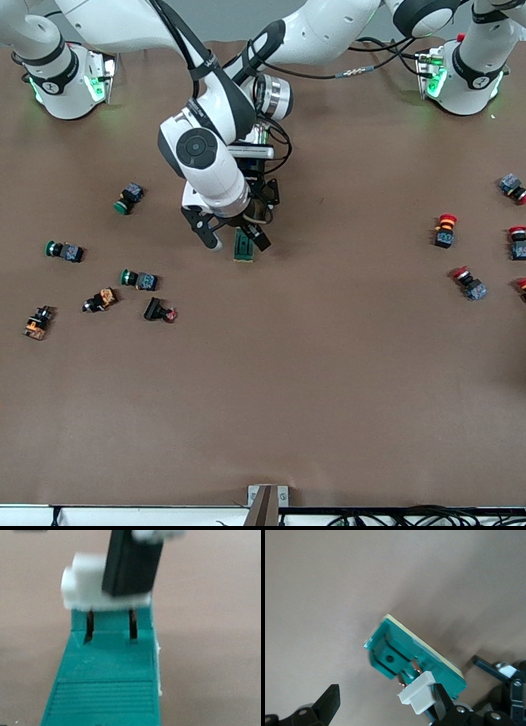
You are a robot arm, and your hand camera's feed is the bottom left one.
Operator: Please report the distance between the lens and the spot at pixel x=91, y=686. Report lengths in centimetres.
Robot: 14.3 centimetres
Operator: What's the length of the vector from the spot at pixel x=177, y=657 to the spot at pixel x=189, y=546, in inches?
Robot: 9.8 inches
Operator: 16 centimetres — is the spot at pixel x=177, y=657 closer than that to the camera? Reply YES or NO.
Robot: NO
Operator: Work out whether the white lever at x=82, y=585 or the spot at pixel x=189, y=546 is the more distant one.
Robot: The spot at pixel x=189, y=546
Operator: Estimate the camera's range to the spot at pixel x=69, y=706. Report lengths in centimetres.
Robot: 13.4 centimetres
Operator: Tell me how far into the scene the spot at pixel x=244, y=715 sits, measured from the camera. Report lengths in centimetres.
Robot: 17.2 centimetres
